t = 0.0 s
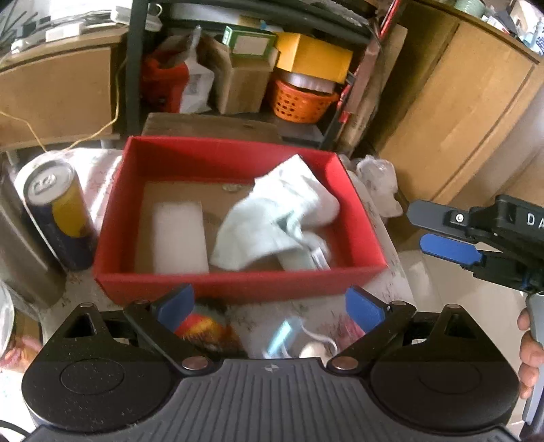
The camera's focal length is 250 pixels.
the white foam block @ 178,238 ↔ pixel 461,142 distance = 0.706 m.
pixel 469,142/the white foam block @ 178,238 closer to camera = The white foam block @ 178,238.
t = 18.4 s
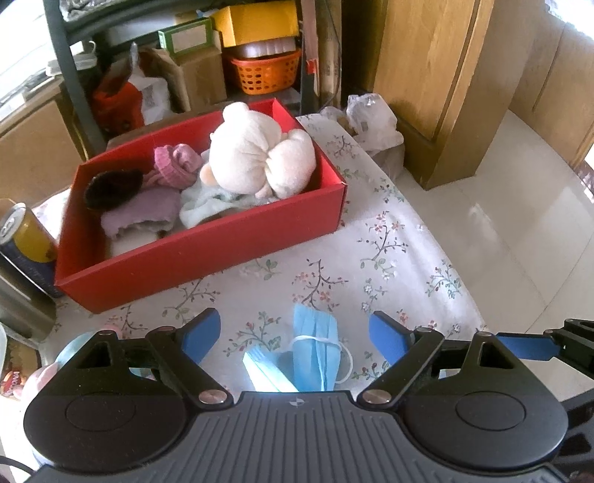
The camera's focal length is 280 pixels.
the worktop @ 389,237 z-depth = 0.292 m.
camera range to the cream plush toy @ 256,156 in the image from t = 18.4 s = 0.238 m.
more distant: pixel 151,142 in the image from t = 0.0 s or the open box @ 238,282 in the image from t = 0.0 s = Pixel 151,142 in the image from t = 0.0 s.
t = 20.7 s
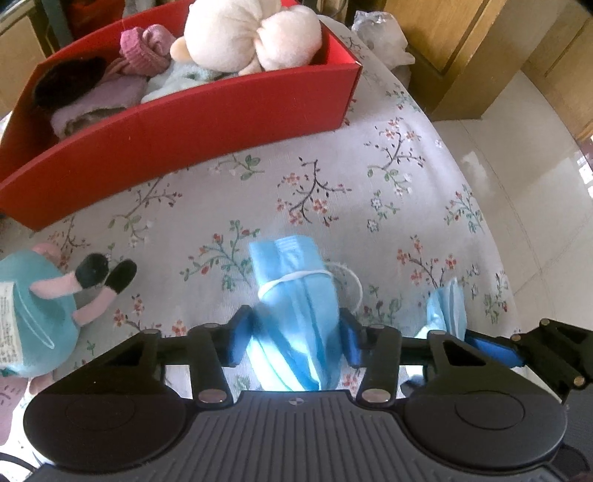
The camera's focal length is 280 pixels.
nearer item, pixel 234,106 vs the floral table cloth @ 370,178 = Pixel 234,106.
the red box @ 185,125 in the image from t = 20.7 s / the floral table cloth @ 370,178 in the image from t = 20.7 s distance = 0.140 m.
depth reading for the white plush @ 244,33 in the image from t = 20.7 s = 0.143 m.
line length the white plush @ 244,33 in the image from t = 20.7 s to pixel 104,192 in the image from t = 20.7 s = 0.153 m.
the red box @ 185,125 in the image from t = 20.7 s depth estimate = 0.152 m.
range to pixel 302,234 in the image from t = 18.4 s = 0.274 m.
